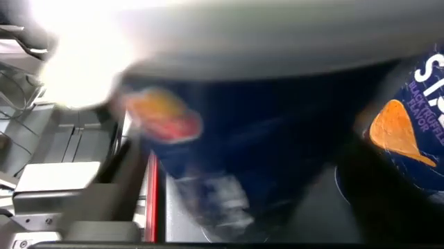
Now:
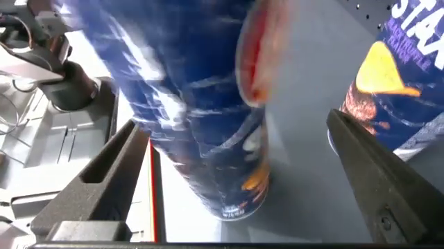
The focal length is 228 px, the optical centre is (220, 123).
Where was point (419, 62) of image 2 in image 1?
[439, 135]
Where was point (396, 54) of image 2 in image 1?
[415, 119]
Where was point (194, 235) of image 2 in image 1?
out of view
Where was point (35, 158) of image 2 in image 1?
[42, 153]
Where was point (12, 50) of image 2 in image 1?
[30, 49]
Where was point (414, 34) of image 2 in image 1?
[436, 106]
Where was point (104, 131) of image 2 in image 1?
[110, 134]
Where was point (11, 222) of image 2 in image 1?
[11, 216]
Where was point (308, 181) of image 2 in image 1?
[311, 220]
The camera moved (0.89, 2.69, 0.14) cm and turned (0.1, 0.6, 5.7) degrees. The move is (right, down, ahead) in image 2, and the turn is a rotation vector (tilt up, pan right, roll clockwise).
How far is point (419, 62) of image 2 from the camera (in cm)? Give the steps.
Same point in image 1: (439, 135)
Lens distortion: small
Without the rotation = (439, 135) rotated by (-0.1, -0.6, -5.7) degrees = (435, 114)
Shift in y = 114 - 62 = 52 px
Pixels from centre = 114 - 123 = -9 px
Depth = (focal length * move down - pixels from centre * move ahead) / shift = (228 * 2.69 - (-9) * 0.14) / 52 = (613.32 - (-1.26)) / 52 = 614.58 / 52 = 11.8 cm
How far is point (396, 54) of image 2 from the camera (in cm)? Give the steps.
Same point in image 1: (415, 119)
Lens distortion: small
Without the rotation = (415, 119) rotated by (-0.1, -0.6, -5.7) degrees = (410, 100)
Shift in y = 100 - 54 = 46 px
Pixels from centre = 100 - 123 = -23 px
Depth = (focal length * move down - pixels from centre * move ahead) / shift = (228 * 2.69 - (-23) * 0.14) / 46 = (613.32 - (-3.22)) / 46 = 616.54 / 46 = 13.4 cm
